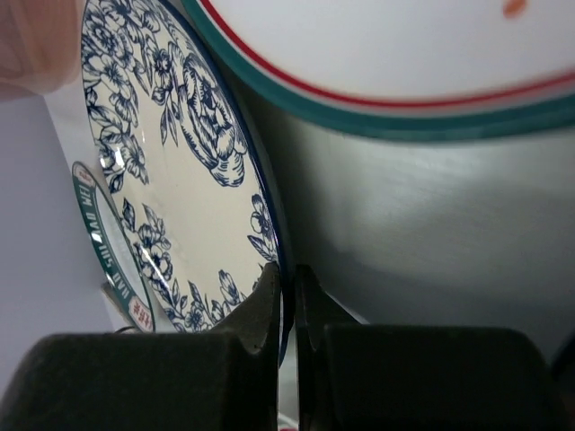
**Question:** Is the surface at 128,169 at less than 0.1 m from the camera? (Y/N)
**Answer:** N.

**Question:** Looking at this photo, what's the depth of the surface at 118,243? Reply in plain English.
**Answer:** The camera sees the surface at 118,243 at a depth of 0.395 m.

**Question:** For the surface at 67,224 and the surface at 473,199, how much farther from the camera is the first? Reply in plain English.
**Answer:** The depth of the surface at 67,224 exceeds that of the surface at 473,199 by 0.500 m.

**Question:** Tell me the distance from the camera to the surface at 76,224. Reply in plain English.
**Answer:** As far as I can tell, the surface at 76,224 is 0.597 m from the camera.

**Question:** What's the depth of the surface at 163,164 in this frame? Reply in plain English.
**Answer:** The depth of the surface at 163,164 is 0.217 m.

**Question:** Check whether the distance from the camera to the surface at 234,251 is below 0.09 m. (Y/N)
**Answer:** N.

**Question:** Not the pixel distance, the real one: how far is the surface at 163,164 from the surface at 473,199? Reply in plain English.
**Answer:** The surface at 163,164 and the surface at 473,199 are 0.181 m apart.

